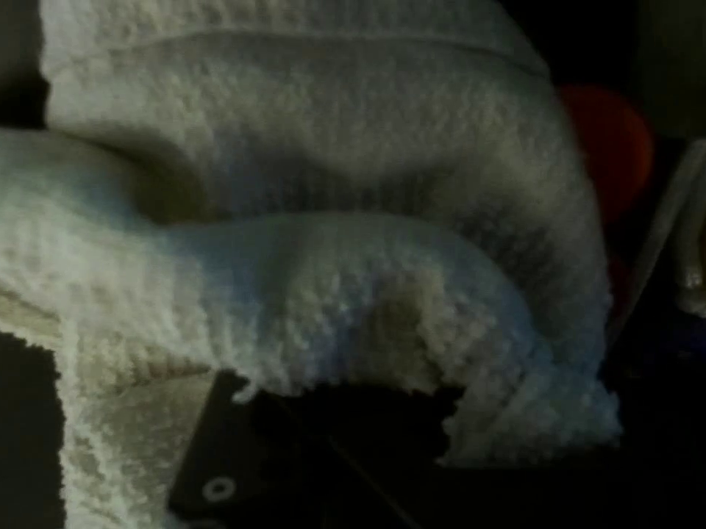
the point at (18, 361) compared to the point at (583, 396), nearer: The point at (583, 396)
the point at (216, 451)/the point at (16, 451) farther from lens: The point at (16, 451)
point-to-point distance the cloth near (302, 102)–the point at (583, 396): 7.2 centimeters
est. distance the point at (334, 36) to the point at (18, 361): 14.2 centimeters
